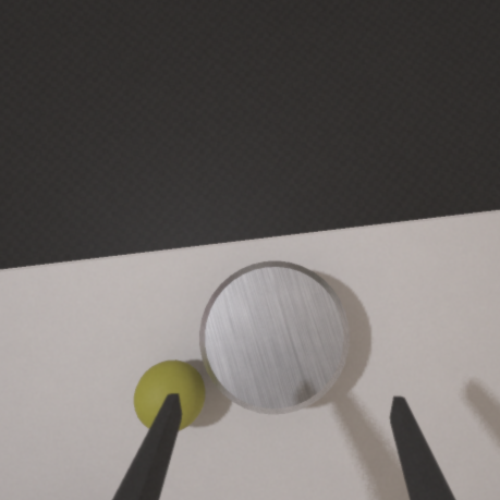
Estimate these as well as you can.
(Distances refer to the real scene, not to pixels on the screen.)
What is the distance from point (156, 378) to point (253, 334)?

around 5.7cm

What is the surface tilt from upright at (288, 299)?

around 90°

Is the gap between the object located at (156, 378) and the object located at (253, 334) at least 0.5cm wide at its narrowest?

yep

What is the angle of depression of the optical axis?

around 80°

